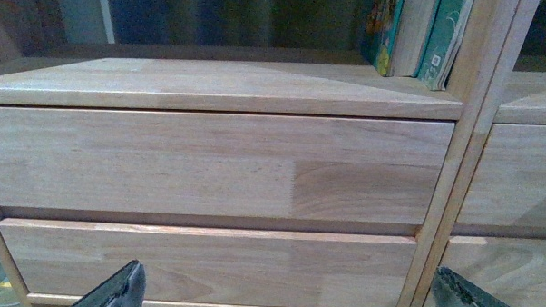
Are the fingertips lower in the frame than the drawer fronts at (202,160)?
yes
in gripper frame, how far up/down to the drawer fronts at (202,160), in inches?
down 3.9
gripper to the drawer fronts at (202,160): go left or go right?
left
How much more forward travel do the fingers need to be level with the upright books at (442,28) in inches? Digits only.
14.1
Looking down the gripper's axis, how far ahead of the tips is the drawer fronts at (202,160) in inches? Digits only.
12.0
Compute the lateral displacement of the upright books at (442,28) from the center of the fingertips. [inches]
right 7.8
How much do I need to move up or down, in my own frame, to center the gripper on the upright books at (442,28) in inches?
up 1.4
